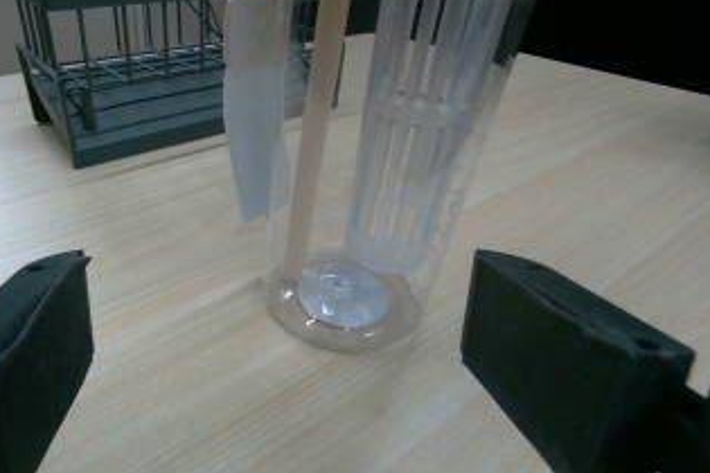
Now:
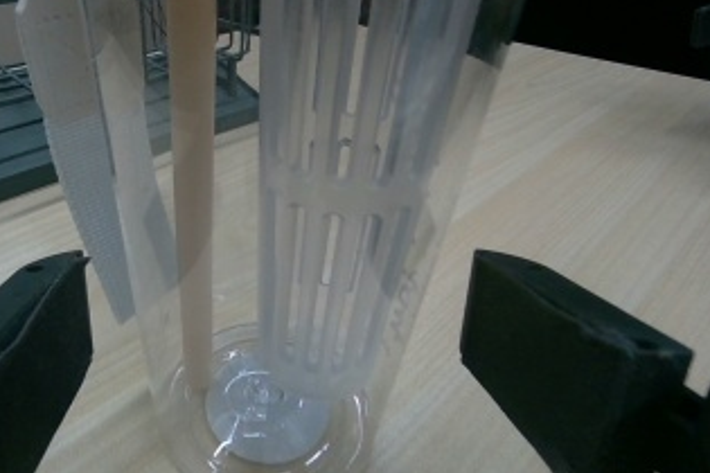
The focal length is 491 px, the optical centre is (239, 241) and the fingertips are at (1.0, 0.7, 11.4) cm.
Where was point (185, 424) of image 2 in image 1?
[283, 301]
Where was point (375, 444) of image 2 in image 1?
[423, 324]
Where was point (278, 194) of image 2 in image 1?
[380, 118]
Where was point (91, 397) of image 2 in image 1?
[214, 281]
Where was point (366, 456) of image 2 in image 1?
[416, 328]
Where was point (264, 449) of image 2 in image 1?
[342, 319]
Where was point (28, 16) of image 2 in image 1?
[235, 3]
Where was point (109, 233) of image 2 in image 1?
[257, 152]
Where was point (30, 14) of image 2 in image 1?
[238, 0]
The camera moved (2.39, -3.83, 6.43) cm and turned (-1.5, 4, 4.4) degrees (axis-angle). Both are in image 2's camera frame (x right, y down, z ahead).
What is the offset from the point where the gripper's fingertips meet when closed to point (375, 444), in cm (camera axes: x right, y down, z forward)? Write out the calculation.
In image 1: (423, 324)
Lens distortion: small
With the camera's turn undone = (423, 324) rotated by (1.5, -4, -4.4) degrees = (389, 296)
Shift in y = 296 - 444 = -148 px
Pixels from centre = 296 - 241 = 55 px
Depth = (focal length * move down - pixels from centre * move ahead) / shift = (491 * (-3.83) - 55 * 6.43) / (-148) = (-1880.53 - 353.65) / (-148) = -2234.18 / (-148) = 15.1 cm
Right of the camera = (x - centre x) * depth / focal length = (375 - 239) * 15.1 / 491 = 4.2 cm
Down from the camera = (y - centre y) * depth / focal length = (444 - 241) * 15.1 / 491 = 6.2 cm
Offset = (right, down, depth) - fingertips = (4.2, 6.2, 15.1) - (1.0, 0.7, 11.4) = (3.2, 5.5, 3.7) cm
Between the fingers? no
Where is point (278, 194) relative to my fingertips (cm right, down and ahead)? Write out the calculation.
In image 1: (380, 118)
Lens distortion: small
With the camera's turn undone = (380, 118) rotated by (1.5, -4, -4.4) degrees = (334, 97)
Shift in y = 97 - 194 = -97 px
Pixels from centre = 97 - 241 = -144 px
Depth = (focal length * move down - pixels from centre * move ahead) / shift = (491 * (-3.83) - (-144) * 6.43) / (-97) = (-1880.53 - (-925.92)) / (-97) = -954.61 / (-97) = 9.8 cm
Right of the camera = (x - centre x) * depth / focal length = (278 - 239) * 9.8 / 491 = 0.8 cm
Down from the camera = (y - centre y) * depth / focal length = (194 - 241) * 9.8 / 491 = -0.9 cm
Offset = (right, down, depth) - fingertips = (0.8, -0.9, 9.8) - (1.0, 0.7, 11.4) = (-0.2, -1.6, -1.6) cm
Between the fingers? no
